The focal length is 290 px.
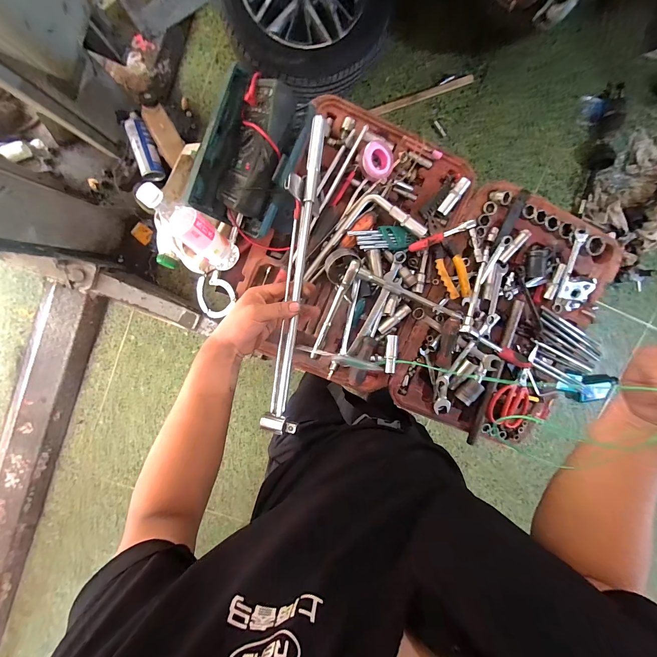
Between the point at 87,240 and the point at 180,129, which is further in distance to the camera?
the point at 180,129

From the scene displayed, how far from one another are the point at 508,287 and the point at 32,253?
1436mm

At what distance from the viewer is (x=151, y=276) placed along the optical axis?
1342 millimetres

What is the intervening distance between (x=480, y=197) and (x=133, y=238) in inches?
53.48

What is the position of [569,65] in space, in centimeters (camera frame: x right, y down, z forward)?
(101.8, -110.9, 124.4)

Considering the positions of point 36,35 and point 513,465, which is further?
point 513,465

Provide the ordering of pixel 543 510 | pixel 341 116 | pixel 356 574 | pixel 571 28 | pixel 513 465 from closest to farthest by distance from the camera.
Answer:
1. pixel 356 574
2. pixel 543 510
3. pixel 341 116
4. pixel 571 28
5. pixel 513 465

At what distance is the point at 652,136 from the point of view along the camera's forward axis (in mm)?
1286

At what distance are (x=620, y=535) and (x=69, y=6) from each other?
4.051 ft

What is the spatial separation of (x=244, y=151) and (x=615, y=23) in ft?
5.666

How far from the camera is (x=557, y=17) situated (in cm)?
80.8

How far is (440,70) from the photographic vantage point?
125.4cm

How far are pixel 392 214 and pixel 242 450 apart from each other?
133.1 centimetres

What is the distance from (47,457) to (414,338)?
5.708 ft

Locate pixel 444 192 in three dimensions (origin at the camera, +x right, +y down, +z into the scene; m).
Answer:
(0.232, -0.272, 0.589)

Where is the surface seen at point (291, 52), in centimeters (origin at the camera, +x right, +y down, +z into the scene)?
(-13.4, -100.5, 107.4)

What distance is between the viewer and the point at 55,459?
1.387 meters

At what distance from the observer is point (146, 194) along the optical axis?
1.446 feet

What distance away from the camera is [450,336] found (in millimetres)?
576

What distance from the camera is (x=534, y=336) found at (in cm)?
62.5

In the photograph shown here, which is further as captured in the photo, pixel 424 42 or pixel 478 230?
pixel 424 42

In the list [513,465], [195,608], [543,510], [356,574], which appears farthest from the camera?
[513,465]

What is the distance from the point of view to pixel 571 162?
1325mm
